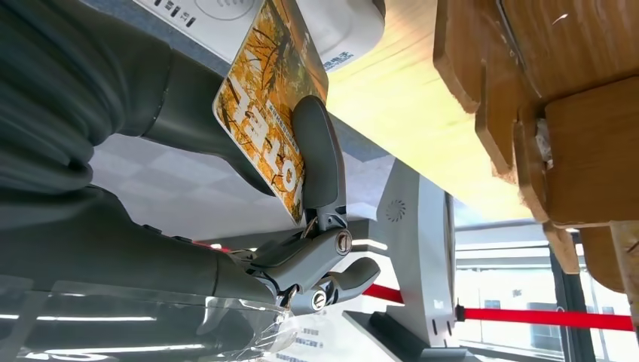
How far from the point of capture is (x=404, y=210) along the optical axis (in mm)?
1219

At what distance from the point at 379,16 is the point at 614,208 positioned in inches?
4.86

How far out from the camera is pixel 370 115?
0.268 m

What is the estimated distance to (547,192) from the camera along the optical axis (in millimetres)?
113

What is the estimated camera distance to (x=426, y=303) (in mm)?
1073

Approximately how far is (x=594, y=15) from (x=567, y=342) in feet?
11.975

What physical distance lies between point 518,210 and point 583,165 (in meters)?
0.392

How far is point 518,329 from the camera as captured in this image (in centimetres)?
320.8

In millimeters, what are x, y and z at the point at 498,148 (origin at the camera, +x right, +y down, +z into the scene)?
(54, -11, 97)

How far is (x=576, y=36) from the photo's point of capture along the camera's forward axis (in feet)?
0.352

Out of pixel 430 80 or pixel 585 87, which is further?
pixel 430 80

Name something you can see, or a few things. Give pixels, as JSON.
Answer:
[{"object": "orange-printed card", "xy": [267, 99]}]

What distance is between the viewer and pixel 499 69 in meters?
0.107

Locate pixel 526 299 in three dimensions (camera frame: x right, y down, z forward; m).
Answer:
(2.104, 1.159, 3.252)

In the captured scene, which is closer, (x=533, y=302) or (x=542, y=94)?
(x=542, y=94)

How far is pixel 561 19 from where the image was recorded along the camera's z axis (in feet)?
0.348

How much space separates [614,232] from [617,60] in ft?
0.190

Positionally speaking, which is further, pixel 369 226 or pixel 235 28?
pixel 369 226
